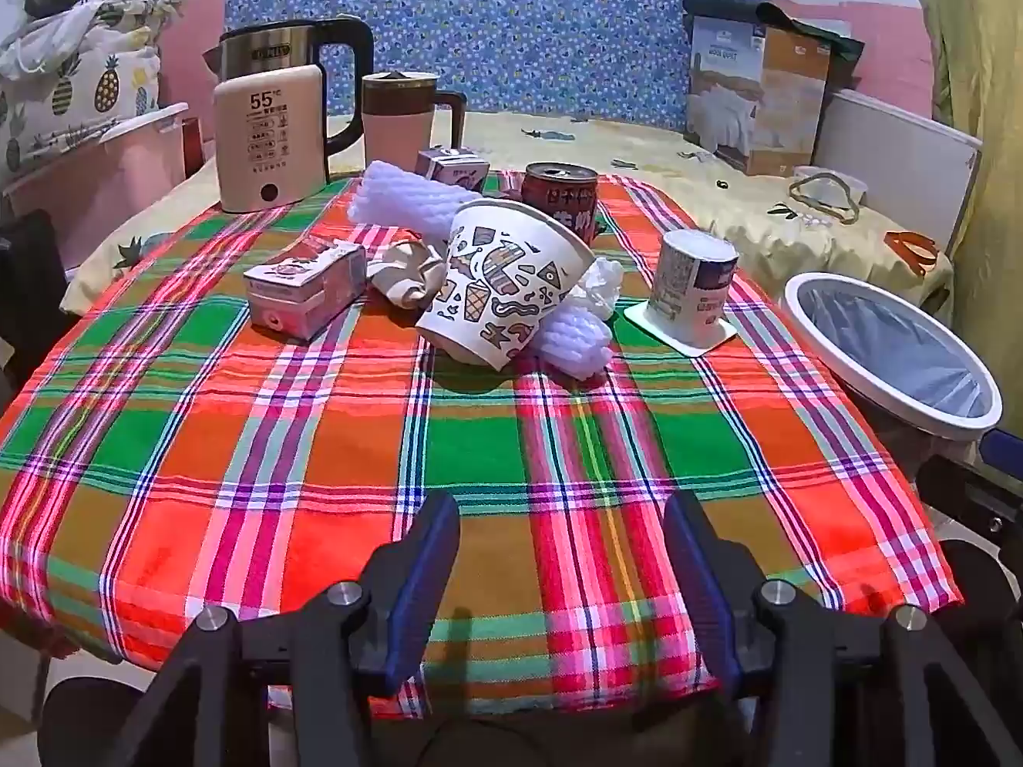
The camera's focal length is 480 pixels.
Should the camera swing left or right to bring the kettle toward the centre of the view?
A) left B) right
A
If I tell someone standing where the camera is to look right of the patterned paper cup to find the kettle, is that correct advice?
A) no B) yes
A
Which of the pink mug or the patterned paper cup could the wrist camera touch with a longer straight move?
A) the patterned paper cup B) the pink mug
B
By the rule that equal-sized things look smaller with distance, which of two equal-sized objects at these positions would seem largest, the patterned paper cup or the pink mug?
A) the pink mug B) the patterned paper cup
B
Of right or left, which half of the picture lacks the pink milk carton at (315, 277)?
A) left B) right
B
